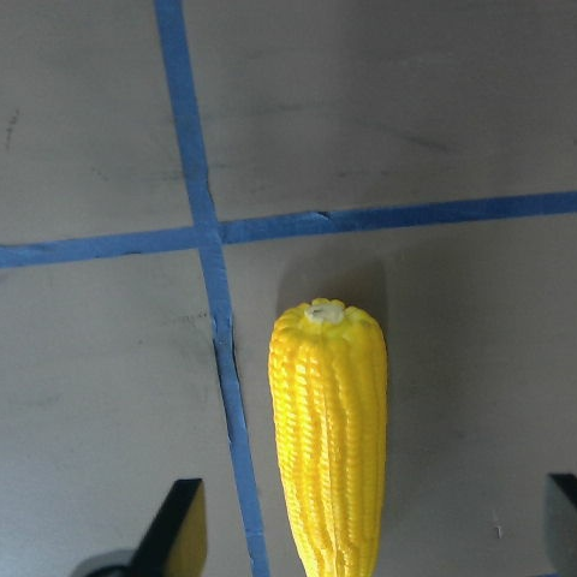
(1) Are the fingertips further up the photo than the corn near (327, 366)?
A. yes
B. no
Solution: B.
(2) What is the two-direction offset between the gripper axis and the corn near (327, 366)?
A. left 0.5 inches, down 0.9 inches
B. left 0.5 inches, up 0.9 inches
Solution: B.
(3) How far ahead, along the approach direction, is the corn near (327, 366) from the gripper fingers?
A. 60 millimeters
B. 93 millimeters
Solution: A.
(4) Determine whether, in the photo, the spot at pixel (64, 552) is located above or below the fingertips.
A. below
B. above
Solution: A.
